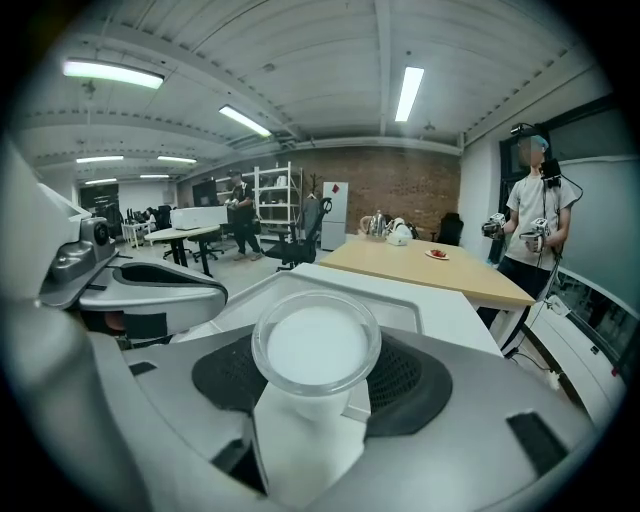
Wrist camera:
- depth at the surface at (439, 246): 109.8 centimeters
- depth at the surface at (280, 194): 383.4 centimeters
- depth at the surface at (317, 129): 293.9 centimeters
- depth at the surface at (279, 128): 287.9 centimeters
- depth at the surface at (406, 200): 304.1 centimeters
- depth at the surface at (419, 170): 275.1 centimeters
